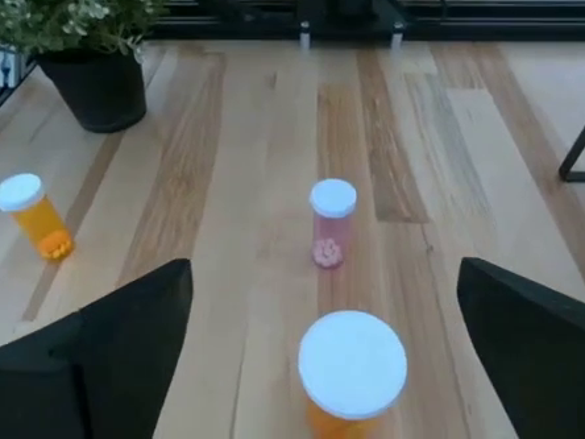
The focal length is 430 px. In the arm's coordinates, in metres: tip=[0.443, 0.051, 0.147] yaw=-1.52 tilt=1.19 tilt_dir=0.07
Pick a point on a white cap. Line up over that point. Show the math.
White cap: pixel (353, 361)
Going straight down, the gripper lands at: (319, 413)
Offset right in the image ≈ 0.015 m
Offset up in the image ≈ 0.019 m
Image right, in the arm's axes = (cos(yaw), sin(yaw)) = (cos(-1.52), sin(-1.52)) = (0.051, -0.999)
Image up, in the arm's axes = (-sin(yaw), cos(yaw)) = (0.999, 0.051)
Move = offset right * image right + offset up * image up = 0.015 * (0.051, -0.999) + 0.019 * (0.999, 0.051) = (0.020, -0.014) m
Target = tip + move = (0.443, 0.051) + (0.020, -0.014) = (0.463, 0.037) m
Distance to move = sqrt(0.020^2 + (-0.014)^2) = 0.024 m
Already lined up (within 0.02 m)? 0.024 >= 0.02, so no
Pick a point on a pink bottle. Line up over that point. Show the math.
Pink bottle: pixel (332, 197)
Going straight down, the gripper lands at: (319, 413)
Offset right in the image ≈ 0.014 m
Offset up in the image ≈ 0.121 m
Image right, in the arm's axes = (cos(yaw), sin(yaw)) = (cos(-1.52), sin(-1.52)) = (0.051, -0.999)
Image up, in the arm's axes = (-sin(yaw), cos(yaw)) = (0.999, 0.051)
Move = offset right * image right + offset up * image up = 0.014 * (0.051, -0.999) + 0.121 * (0.999, 0.051) = (0.122, -0.008) m
Target = tip + move = (0.443, 0.051) + (0.122, -0.008) = (0.565, 0.043) m
Distance to move = sqrt(0.122^2 + (-0.008)^2) = 0.122 m
Already lined up (within 0.02 m)? 0.122 >= 0.02, so no
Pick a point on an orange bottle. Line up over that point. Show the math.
Orange bottle: pixel (23, 201)
Going straight down, the gripper lands at: (319, 413)
Offset right in the image ≈ -0.172 m
Offset up in the image ≈ 0.123 m
Image right, in the arm's axes = (cos(yaw), sin(yaw)) = (cos(-1.52), sin(-1.52)) = (0.051, -0.999)
Image up, in the arm's axes = (-sin(yaw), cos(yaw)) = (0.999, 0.051)
Move = offset right * image right + offset up * image up = -0.172 * (0.051, -0.999) + 0.123 * (0.999, 0.051) = (0.114, 0.178) m
Target = tip + move = (0.443, 0.051) + (0.114, 0.178) = (0.557, 0.229) m
Distance to move = sqrt(0.114^2 + 0.178^2) = 0.211 m
Already lined up (within 0.02 m)? 0.211 >= 0.02, so no
